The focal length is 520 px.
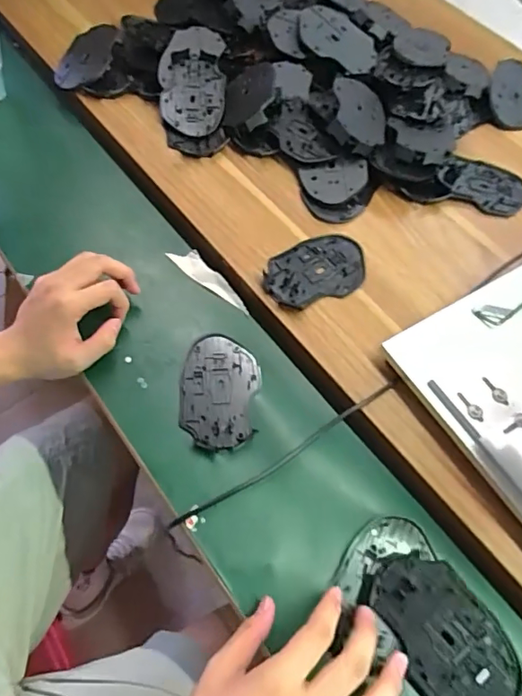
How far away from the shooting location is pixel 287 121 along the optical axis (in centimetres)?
60.3

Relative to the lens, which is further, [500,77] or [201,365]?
[500,77]

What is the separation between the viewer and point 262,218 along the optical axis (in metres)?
0.561

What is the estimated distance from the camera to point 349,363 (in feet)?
1.628

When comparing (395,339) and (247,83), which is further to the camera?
(247,83)

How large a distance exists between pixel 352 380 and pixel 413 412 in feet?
0.195

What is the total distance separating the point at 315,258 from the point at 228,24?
35.7 centimetres

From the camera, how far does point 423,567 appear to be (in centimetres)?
43.1

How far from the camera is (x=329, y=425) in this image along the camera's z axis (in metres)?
0.480

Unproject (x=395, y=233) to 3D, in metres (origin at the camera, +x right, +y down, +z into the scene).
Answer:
(0.145, -0.127, 0.588)

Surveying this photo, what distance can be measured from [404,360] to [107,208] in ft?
1.173

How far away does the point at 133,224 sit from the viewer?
22.36 inches

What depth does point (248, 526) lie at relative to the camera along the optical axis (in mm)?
447

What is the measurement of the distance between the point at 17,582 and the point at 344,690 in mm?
356

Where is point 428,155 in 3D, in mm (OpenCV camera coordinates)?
(180, -212, 583)

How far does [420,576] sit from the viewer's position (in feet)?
1.407

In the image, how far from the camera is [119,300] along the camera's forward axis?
1.551 ft

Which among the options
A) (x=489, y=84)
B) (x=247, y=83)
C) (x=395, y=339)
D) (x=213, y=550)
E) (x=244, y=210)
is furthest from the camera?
(x=489, y=84)

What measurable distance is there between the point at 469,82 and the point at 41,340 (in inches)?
24.55

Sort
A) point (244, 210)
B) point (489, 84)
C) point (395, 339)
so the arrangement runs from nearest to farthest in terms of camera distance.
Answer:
1. point (395, 339)
2. point (244, 210)
3. point (489, 84)

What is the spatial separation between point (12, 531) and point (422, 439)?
44.1 cm

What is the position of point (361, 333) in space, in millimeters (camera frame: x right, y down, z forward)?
(94, -15, 510)

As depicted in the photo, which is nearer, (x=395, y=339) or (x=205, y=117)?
(x=395, y=339)
